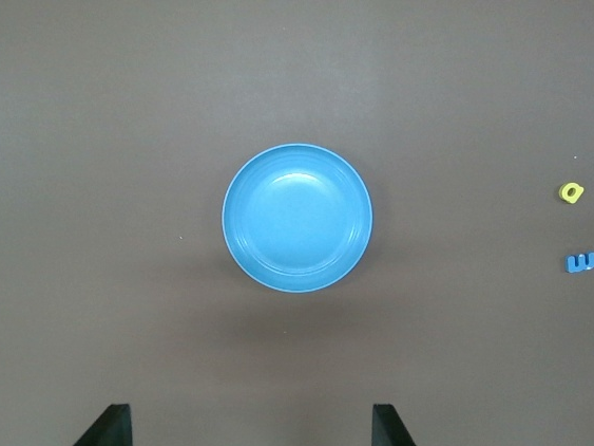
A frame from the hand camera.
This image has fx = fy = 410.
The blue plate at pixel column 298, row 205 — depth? ~21.8 inches
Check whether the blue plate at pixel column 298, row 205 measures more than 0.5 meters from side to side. no
